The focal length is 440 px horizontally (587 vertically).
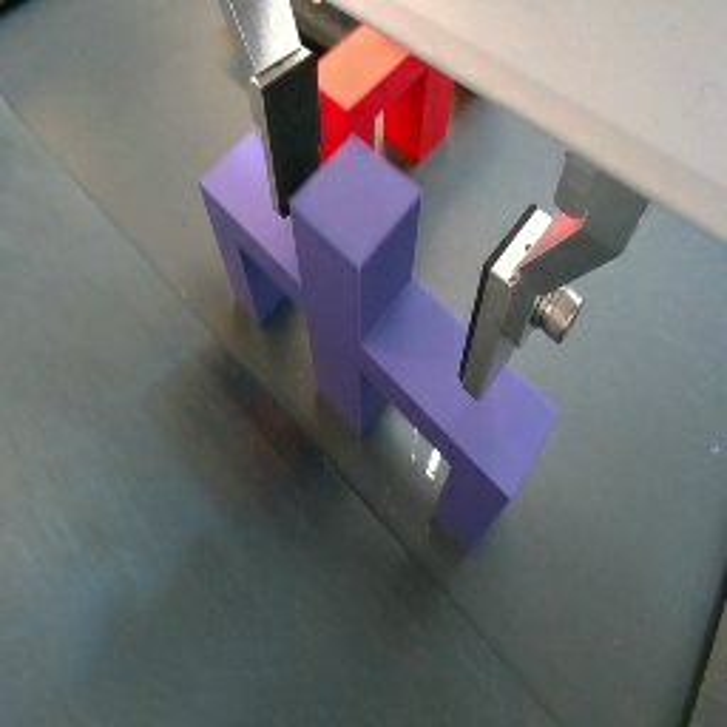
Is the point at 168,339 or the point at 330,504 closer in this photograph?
the point at 330,504

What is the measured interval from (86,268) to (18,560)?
0.133 m

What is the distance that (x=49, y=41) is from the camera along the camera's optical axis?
1.119 ft

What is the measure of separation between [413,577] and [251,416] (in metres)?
0.085

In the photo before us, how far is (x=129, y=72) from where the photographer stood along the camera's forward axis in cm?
32.6

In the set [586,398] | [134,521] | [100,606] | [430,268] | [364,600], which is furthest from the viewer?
[430,268]

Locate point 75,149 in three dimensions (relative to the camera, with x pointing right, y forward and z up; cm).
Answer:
(-18.9, 29.7, 10.9)

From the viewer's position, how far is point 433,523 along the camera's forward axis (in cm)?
20.2

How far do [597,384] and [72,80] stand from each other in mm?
384

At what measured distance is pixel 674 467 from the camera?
0.210 m

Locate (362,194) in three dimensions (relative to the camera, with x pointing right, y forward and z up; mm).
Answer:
(2, 139, 40)

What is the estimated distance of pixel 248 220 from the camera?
18.0cm

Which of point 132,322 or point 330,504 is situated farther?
point 132,322

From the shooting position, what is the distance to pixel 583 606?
18.8cm

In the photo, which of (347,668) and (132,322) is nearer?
(347,668)

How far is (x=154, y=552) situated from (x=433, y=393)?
9.3 centimetres

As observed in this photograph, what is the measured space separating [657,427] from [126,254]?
0.926 ft

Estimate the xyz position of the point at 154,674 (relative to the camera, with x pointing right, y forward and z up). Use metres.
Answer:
(-0.048, 0.104, -0.056)

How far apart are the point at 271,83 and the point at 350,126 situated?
0.075 meters

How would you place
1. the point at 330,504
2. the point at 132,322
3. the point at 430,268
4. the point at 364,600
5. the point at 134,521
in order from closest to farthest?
the point at 134,521, the point at 364,600, the point at 330,504, the point at 132,322, the point at 430,268

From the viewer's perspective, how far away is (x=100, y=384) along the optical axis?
0.532 ft

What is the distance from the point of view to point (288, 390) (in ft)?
0.748

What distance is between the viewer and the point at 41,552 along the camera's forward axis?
4.37 inches
